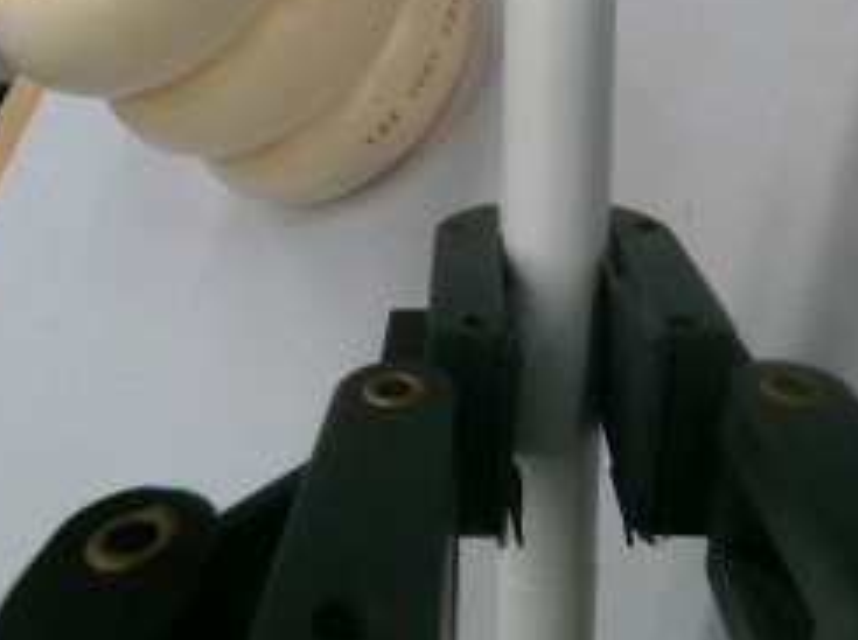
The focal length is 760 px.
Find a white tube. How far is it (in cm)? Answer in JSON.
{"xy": [562, 512], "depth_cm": 9.3}
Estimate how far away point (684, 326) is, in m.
0.076
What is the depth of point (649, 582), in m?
0.149
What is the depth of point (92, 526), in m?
0.059
